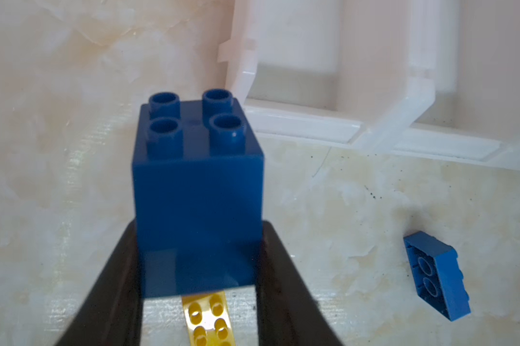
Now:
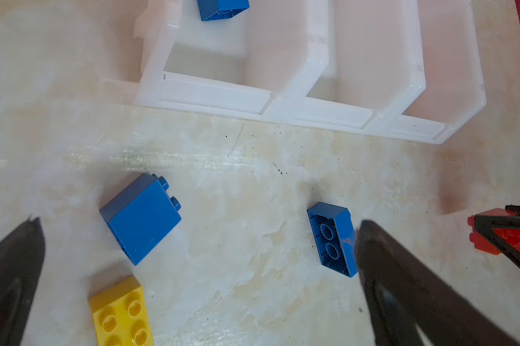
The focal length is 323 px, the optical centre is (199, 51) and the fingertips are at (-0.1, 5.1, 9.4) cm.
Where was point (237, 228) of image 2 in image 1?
[321, 246]
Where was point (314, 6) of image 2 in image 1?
[417, 35]
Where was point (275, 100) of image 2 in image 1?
[366, 132]
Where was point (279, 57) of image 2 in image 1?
[373, 87]
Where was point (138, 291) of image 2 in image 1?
[220, 293]
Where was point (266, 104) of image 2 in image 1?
[355, 134]
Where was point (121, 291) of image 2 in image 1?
[206, 290]
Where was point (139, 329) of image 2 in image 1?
[221, 326]
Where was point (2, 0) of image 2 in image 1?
[106, 35]
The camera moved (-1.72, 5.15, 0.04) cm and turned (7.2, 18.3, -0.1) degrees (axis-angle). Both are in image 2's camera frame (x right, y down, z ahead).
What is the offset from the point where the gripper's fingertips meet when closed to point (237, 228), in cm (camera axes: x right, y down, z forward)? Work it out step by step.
Same point in image 1: (321, 246)
Lens distortion: small
Without the rotation = (321, 246) rotated by (-7.2, -18.3, 0.1) degrees = (217, 290)
Parallax in y = 290 - 228 = 62 px
Pixels from centre = 290 - 51 = 239 px
Depth = (focal length · move down - pixels from centre · move ahead) / parallax = (323 · 5.15 - 239 · 0.04) / 62 = (1663.45 - 9.56) / 62 = 1653.89 / 62 = 26.7 cm
Right of the camera ≈ 3.2 cm
Down from the camera ≈ 13.7 cm
Offset = (right, down, depth) - fingertips = (3.2, 13.7, 26.7) - (-0.1, 5.1, 9.4) = (3.3, 8.6, 17.3) cm
Would closing now pinch that exact spot? no
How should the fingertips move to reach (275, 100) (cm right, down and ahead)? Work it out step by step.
Same point in image 1: (366, 132)
Lens distortion: small
Without the rotation = (366, 132) rotated by (-7.2, -18.3, 0.1) degrees = (254, 166)
Parallax in y = 166 - 100 = 66 px
Pixels from centre = 166 - 51 = 115 px
Depth = (focal length · move down - pixels from centre · move ahead) / parallax = (323 · 5.15 - 115 · 0.04) / 66 = (1663.45 - 4.6) / 66 = 1658.85 / 66 = 25.1 cm
Right of the camera ≈ 5.9 cm
Down from the camera ≈ 3.6 cm
Offset = (right, down, depth) - fingertips = (5.9, 3.6, 25.1) - (-0.1, 5.1, 9.4) = (6.0, -1.5, 15.7) cm
Would closing now pinch that exact spot? no
